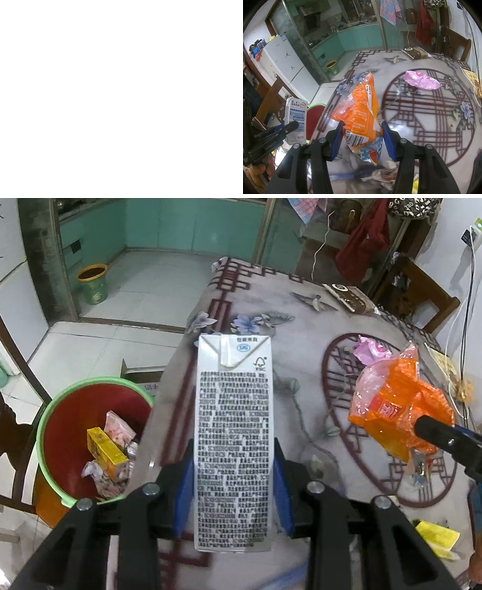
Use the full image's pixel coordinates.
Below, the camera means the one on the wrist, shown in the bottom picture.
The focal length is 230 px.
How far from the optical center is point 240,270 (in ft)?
1.817

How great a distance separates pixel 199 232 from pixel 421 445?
2.613 meters

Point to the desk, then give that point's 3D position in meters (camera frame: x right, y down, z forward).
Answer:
(310, 362), at (0.127, -0.057, 0.402)

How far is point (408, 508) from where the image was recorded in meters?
0.266

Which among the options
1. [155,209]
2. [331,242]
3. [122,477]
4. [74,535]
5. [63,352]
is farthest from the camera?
[155,209]

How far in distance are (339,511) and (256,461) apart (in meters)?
0.045

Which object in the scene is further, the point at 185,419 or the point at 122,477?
the point at 122,477

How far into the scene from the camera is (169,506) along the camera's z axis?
0.235ft

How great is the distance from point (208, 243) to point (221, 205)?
1.578ft

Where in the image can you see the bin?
(50, 410)

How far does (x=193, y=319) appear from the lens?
43.0 cm

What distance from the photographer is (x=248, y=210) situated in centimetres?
175.2

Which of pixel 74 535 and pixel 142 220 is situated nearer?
pixel 74 535

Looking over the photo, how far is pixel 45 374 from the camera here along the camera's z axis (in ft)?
3.399

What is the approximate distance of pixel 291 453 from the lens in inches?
11.46

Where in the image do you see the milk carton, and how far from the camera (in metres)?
[231,444], 0.101 metres

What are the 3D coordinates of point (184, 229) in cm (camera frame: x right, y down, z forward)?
(-59.5, -176.7, 194.0)

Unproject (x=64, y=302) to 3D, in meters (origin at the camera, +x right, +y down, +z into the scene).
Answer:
(-1.283, -0.657, 1.194)

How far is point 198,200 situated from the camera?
5.458 feet

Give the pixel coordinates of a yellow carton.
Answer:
[105,451]

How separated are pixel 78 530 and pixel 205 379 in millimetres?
84
